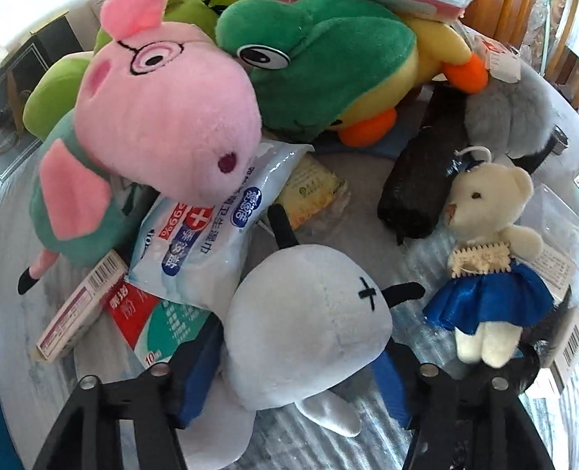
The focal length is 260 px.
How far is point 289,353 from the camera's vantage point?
0.268 feet

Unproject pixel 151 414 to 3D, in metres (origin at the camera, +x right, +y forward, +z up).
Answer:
(-0.038, 0.051, -0.049)

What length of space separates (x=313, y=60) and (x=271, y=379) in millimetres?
132

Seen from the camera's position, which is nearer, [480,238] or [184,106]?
[184,106]

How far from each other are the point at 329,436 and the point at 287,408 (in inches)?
1.14

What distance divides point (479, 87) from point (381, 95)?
0.088m

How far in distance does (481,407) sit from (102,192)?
17.5cm

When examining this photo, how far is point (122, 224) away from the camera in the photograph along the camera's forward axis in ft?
0.447

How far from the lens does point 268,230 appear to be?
0.144 meters

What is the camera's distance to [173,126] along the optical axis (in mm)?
81

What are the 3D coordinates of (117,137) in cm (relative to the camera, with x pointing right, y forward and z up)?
(-7.0, 8.4, 4.1)

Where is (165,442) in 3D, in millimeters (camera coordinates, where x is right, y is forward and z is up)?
(-31, 43, -50)

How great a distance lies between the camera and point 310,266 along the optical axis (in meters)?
0.091

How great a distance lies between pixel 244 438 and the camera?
0.305ft

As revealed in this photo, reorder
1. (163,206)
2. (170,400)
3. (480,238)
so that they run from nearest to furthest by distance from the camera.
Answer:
(170,400) → (480,238) → (163,206)

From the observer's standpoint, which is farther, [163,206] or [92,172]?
[163,206]

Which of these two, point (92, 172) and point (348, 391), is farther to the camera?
point (348, 391)

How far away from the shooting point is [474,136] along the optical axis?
0.137 m

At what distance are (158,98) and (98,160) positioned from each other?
0.045m

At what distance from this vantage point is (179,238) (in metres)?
0.119

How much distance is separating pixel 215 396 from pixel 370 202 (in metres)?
0.142

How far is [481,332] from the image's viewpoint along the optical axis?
0.317ft

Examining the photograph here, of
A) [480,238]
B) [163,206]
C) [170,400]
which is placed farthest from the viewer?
[163,206]
